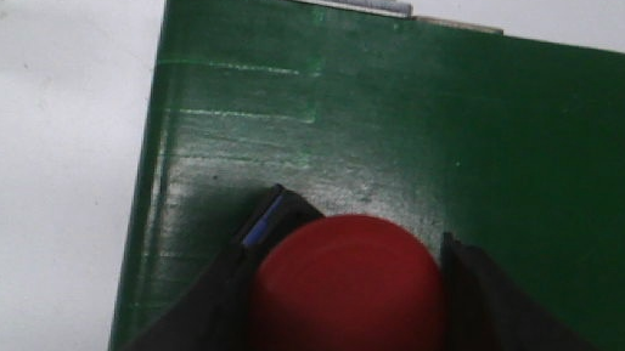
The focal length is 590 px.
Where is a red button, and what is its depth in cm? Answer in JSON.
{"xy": [347, 328], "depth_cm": 10.6}
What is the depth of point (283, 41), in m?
0.191
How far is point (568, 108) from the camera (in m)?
0.204
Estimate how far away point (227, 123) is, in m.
0.185
